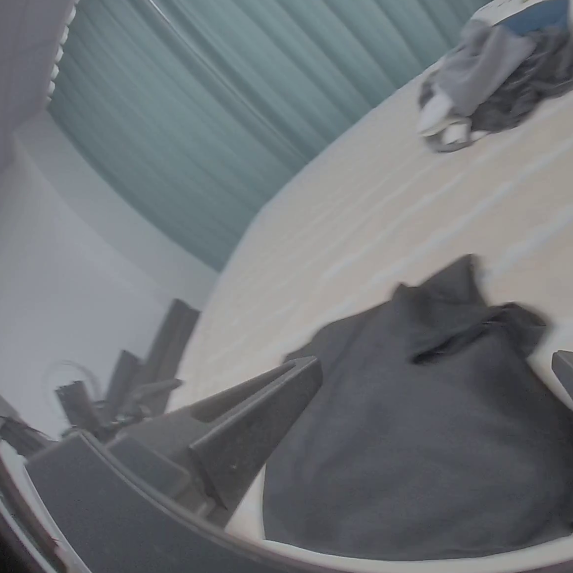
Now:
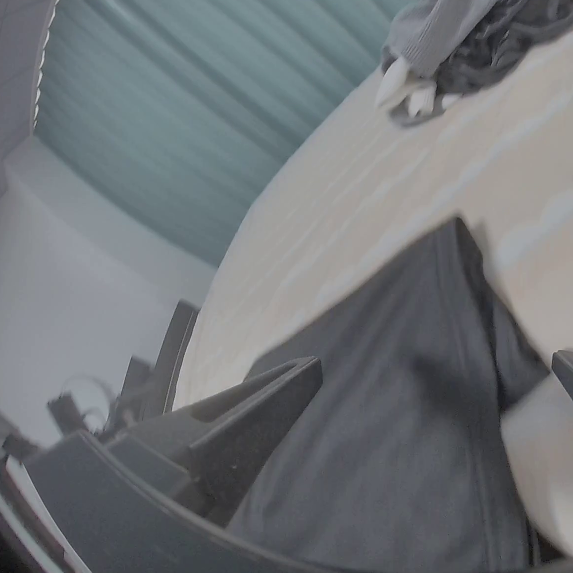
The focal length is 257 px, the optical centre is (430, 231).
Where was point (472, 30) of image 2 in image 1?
[503, 83]
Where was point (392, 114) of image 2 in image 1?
[428, 140]
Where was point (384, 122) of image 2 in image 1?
[419, 145]
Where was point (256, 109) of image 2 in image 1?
[273, 117]
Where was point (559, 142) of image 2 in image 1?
[562, 173]
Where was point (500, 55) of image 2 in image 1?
[521, 104]
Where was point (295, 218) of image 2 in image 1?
[328, 220]
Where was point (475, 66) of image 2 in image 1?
[502, 111]
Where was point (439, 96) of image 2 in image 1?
[471, 131]
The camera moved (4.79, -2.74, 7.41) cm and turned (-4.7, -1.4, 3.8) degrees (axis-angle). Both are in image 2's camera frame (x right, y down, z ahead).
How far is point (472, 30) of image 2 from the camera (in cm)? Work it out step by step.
Match in image 1: (503, 83)
Lens distortion: too large to triangulate
Depth ~ 22.2 cm
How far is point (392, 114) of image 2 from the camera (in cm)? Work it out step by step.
Match in image 1: (428, 140)
Lens distortion: too large to triangulate
Depth ~ 31.9 cm
